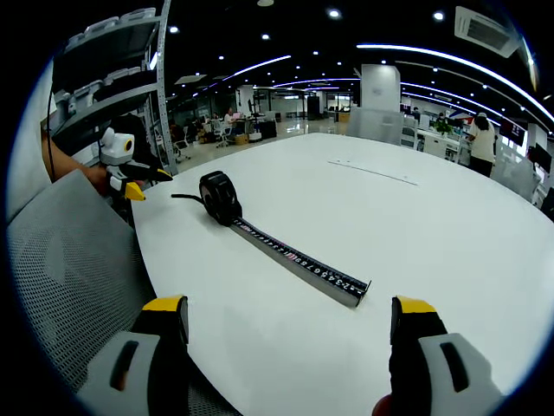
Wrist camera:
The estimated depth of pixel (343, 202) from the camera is 36.2 centimetres.
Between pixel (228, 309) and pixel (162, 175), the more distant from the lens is pixel (162, 175).
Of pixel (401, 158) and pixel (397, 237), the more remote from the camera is pixel (401, 158).
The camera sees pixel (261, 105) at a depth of 566.0 centimetres.
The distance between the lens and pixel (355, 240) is 26.4 centimetres.
